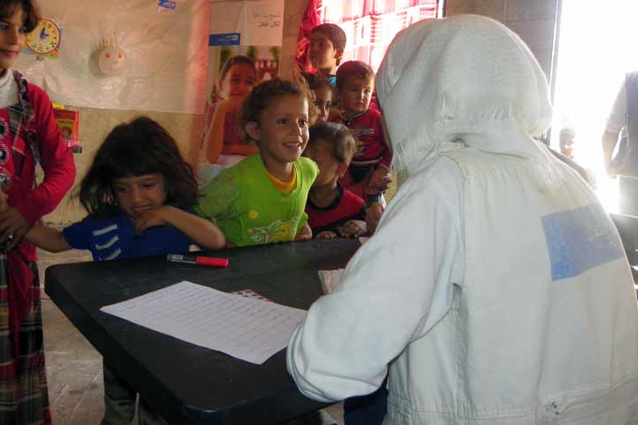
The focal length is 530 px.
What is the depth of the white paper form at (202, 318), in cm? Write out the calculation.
Opposite edges: (120, 302), (284, 349)
Real size across the line of sight ≈ 29.1 cm
Size in the image = √((284 - 120)² + (349 - 302)²) = 171 px
Depth = focal length × real size / size in the image = 530 × 29.1 / 171 = 90.2 cm
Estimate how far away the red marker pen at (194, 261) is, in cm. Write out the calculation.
Opposite edges: (166, 257), (229, 263)
Real size across the line of sight ≈ 14.8 cm
Size in the image = √((229 - 166)² + (263 - 257)²) = 63 px
Depth = focal length × real size / size in the image = 530 × 14.8 / 63 = 124.5 cm
